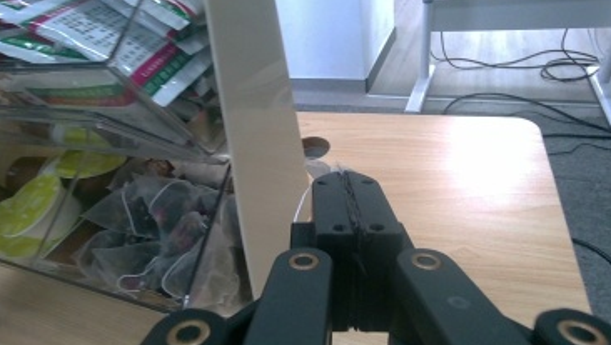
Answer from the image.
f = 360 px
the spot at (x=302, y=39) vs the spot at (x=97, y=280) closest = the spot at (x=97, y=280)
the spot at (x=109, y=9) vs the spot at (x=384, y=52) closest = the spot at (x=109, y=9)
the spot at (x=486, y=59) vs the spot at (x=588, y=100) closest = the spot at (x=588, y=100)
camera range to the spot at (x=531, y=242) = 1 ft
